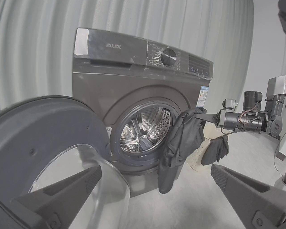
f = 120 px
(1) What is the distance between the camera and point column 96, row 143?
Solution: 0.29m
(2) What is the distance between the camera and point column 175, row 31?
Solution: 0.90m
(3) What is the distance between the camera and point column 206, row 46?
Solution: 1.09m
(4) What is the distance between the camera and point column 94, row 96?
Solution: 0.34m
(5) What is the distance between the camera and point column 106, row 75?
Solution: 0.33m
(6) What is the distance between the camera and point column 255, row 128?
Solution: 0.26m
